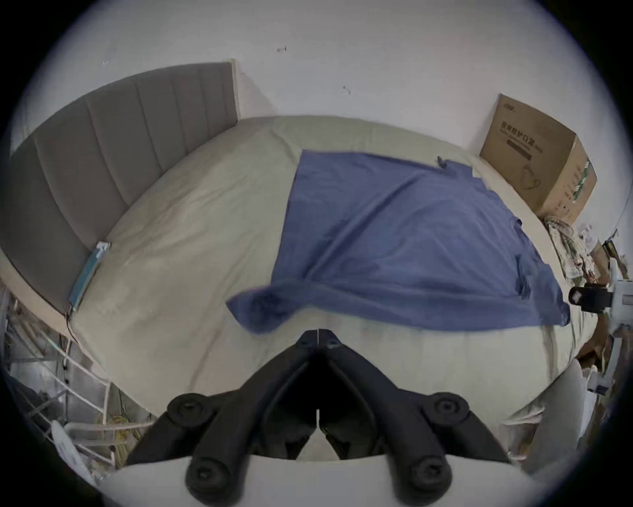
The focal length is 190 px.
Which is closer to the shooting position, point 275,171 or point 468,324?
point 468,324

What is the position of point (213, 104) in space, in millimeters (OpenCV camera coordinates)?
(-434, -632, 541)

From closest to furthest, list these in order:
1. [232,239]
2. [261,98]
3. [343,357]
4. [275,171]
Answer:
[343,357], [232,239], [275,171], [261,98]

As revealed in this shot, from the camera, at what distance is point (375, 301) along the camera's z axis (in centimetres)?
19.7

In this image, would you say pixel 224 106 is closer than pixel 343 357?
No

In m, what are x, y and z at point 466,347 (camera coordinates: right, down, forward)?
(0.177, 0.110, 0.158)

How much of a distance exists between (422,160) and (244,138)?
607mm

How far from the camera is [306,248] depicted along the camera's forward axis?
24.0 centimetres

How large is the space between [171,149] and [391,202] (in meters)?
0.650

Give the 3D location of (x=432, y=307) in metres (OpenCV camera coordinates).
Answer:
(0.139, 0.064, 0.193)

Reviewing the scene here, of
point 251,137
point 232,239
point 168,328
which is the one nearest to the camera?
point 168,328

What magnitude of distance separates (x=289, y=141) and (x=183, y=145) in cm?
37.6

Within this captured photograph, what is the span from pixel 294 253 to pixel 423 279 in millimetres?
168

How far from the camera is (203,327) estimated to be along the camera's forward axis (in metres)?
0.168

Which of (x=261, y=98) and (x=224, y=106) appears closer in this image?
(x=224, y=106)

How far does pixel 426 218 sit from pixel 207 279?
0.354 metres

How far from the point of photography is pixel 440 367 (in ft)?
0.479

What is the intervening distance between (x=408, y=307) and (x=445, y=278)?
0.078m

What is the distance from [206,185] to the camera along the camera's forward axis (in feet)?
1.120

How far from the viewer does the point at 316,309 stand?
19.0 cm

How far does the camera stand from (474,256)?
24.2cm

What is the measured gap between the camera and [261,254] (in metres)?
0.234

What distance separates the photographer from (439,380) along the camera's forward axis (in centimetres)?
13.7
